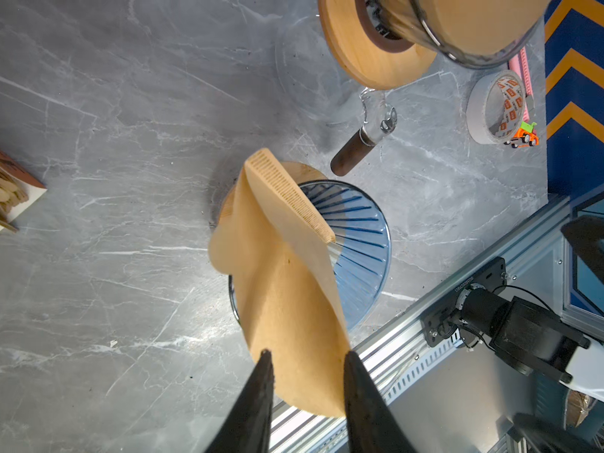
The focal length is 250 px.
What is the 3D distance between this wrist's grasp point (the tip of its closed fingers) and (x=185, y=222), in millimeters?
217

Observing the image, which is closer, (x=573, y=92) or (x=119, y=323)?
(x=119, y=323)

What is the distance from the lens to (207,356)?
12.16 inches

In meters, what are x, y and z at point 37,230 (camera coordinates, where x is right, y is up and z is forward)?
(-0.229, -0.003, 0.227)

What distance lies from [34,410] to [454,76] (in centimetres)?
60.2

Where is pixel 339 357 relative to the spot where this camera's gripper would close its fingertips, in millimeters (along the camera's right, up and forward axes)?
(12, 4, 0)

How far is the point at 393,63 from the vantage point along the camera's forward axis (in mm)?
174

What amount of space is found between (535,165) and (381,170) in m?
0.34

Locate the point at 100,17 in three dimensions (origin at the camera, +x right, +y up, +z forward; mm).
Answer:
(-164, 160, 209)

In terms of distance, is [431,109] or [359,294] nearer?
[359,294]

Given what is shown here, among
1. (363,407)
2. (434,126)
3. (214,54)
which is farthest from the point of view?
(434,126)

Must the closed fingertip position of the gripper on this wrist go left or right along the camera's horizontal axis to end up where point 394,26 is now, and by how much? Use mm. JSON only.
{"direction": "right", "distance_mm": 55}

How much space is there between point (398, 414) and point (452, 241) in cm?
31.2

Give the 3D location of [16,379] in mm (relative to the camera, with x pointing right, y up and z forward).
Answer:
(-267, -134, 248)

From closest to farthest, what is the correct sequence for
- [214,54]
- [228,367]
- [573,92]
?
[214,54] → [228,367] → [573,92]

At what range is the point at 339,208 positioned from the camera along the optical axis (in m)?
0.14

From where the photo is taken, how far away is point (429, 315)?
42.5cm

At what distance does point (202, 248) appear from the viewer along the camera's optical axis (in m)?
0.28

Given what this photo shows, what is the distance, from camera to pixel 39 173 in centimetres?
21.9

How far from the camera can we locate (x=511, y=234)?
18.31 inches

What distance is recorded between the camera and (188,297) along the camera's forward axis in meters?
0.28

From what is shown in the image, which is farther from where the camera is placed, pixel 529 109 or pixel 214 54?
pixel 529 109

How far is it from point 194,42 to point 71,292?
0.25 m

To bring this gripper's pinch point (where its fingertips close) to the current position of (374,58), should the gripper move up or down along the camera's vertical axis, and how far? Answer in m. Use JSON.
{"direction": "up", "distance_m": 0.156}

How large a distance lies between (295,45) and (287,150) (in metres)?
0.10

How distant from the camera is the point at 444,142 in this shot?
36.2 cm

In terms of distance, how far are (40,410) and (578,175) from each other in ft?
2.85
